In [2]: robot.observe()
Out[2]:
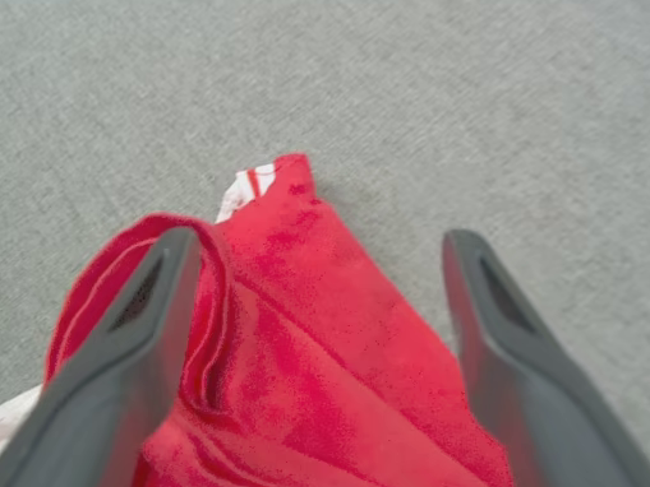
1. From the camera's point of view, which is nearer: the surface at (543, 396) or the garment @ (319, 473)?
The surface at (543, 396) is closest.
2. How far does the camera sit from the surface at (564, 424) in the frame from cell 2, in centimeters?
Looks like 7.3 cm.
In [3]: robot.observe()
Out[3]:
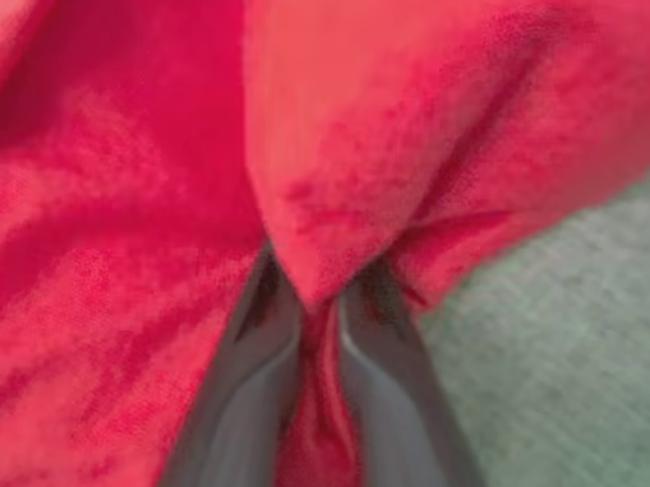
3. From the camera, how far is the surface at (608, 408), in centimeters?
The surface at (608, 408) sits about 10.4 cm away.
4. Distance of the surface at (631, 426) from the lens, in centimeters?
Roughly 10.3 cm.
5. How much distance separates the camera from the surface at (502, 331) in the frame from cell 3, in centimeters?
10.9 cm from the camera.
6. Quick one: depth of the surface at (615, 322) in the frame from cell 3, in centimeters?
10.4 cm or so.
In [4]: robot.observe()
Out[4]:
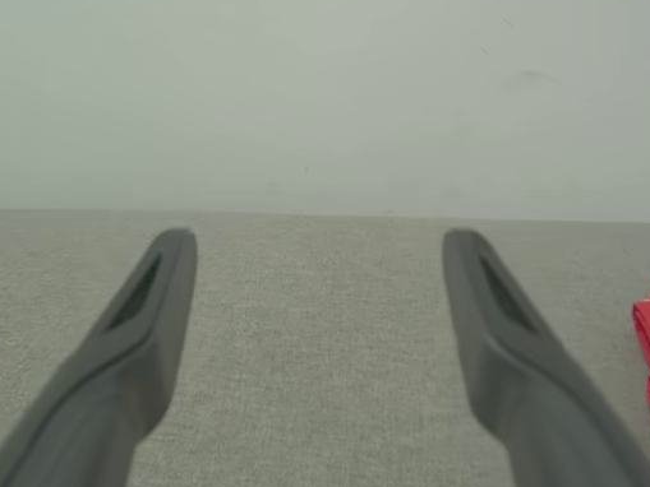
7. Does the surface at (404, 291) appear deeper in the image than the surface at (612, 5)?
no
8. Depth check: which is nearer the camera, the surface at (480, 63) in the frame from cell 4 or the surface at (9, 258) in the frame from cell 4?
Going with the surface at (9, 258) in the frame from cell 4.
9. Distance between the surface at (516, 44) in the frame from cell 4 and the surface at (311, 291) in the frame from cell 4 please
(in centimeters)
That's roughly 37.0 cm.
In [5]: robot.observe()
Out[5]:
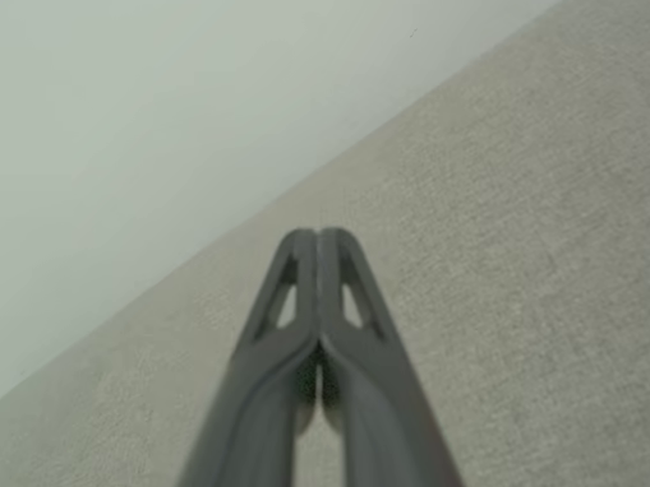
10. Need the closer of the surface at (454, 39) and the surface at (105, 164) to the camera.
The surface at (454, 39) is in front.
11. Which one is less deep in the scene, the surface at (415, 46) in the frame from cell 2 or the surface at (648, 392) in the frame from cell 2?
The surface at (648, 392) in the frame from cell 2 is closer to the camera.
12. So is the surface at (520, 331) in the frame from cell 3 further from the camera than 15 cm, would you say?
no
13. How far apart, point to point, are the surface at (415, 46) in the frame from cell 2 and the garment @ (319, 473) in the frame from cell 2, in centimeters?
Approximately 17.8 cm.
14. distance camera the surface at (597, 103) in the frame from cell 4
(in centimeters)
62.7 cm, roughly.
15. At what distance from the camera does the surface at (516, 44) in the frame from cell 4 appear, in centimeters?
Its depth is about 60.9 cm.
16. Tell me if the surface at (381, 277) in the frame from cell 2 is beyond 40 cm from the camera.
no
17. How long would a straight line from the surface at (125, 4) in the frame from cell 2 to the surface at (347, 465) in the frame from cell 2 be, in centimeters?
About 24.3 cm, straight-line.
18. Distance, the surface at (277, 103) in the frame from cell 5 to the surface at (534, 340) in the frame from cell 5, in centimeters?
Best guess: 48.8 cm.
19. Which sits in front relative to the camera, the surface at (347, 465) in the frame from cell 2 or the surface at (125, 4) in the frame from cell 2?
The surface at (347, 465) in the frame from cell 2 is closer to the camera.
